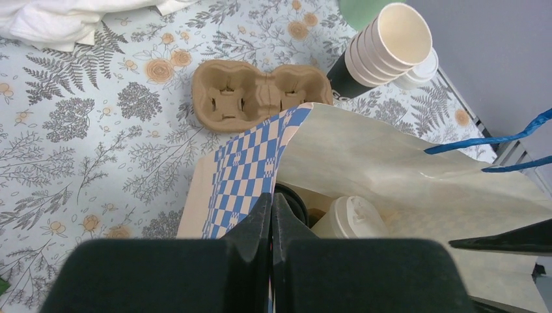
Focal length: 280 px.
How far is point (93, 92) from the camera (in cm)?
39.7
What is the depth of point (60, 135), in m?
0.374
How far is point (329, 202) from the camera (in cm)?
36.9
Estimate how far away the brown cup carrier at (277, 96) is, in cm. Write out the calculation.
True size ≈ 21.6 cm
Opposite edges: (192, 96), (331, 96)
Size in pixels = 331 - 192 = 139 px
Depth = focal length · true size / size in pixels = 280 · 21.6 / 139 = 43.5 cm
